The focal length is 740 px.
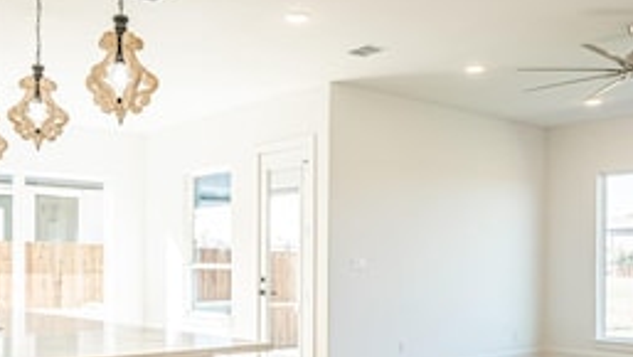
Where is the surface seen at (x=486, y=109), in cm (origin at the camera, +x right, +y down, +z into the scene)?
(185, -72, 834)

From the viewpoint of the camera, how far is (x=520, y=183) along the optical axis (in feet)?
29.5

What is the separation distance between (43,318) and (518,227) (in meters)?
6.29

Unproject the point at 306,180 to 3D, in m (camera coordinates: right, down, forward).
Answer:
(-0.10, 0.04, 7.18)

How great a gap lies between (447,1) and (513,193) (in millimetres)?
4419

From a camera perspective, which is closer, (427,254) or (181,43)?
(181,43)

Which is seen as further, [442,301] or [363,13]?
[442,301]

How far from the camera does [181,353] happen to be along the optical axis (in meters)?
2.54

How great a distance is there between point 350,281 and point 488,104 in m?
2.55

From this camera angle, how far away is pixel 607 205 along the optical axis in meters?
8.93

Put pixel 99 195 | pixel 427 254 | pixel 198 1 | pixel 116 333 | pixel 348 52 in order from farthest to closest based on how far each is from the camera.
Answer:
pixel 99 195 > pixel 427 254 > pixel 348 52 > pixel 198 1 > pixel 116 333

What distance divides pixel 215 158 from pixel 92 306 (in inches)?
99.6

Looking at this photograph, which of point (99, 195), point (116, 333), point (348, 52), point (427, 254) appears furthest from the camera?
point (99, 195)

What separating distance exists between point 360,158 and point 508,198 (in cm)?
248

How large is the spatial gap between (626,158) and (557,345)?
7.71 ft

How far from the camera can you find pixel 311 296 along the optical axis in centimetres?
698

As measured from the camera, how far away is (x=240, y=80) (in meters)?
6.87

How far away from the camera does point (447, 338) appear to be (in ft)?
25.8

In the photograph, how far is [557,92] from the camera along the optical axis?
746 cm

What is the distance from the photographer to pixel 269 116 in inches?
302

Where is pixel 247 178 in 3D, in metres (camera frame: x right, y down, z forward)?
(-0.74, 0.02, 7.86)

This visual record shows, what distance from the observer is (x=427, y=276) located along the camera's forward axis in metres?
7.73

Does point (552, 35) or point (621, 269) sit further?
point (621, 269)
